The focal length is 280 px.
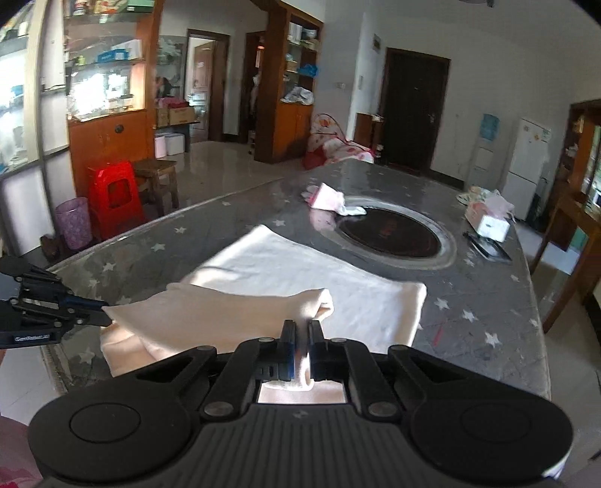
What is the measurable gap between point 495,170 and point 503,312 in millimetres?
4130

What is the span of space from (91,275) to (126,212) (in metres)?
1.61

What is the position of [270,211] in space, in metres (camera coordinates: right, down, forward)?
(-0.061, -0.097, 0.564)

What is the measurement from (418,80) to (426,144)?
42.94 inches

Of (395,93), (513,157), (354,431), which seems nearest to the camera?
(354,431)

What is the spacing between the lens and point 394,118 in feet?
13.11

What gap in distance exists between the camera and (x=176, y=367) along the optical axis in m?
0.07

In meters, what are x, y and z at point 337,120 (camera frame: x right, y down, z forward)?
(0.528, -1.952, 3.563)

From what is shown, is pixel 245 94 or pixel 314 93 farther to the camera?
pixel 245 94

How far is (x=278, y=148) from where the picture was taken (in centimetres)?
345.5

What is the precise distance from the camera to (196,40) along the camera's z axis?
3387 mm

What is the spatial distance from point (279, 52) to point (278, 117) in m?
0.88

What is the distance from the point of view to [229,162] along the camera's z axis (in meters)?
3.42

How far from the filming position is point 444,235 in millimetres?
575

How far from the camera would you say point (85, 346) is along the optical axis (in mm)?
230

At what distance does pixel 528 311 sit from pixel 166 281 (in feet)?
1.91

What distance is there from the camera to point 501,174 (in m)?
3.20

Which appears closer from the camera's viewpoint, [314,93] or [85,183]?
[85,183]

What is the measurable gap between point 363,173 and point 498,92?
3.98 meters

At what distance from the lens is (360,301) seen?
34.6cm

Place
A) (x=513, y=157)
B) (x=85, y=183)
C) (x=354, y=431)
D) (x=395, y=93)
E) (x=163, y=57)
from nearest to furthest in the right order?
(x=354, y=431) < (x=85, y=183) < (x=513, y=157) < (x=163, y=57) < (x=395, y=93)

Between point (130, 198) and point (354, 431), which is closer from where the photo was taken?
point (354, 431)

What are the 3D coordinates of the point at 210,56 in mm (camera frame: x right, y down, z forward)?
(-1560, -3521, 3723)
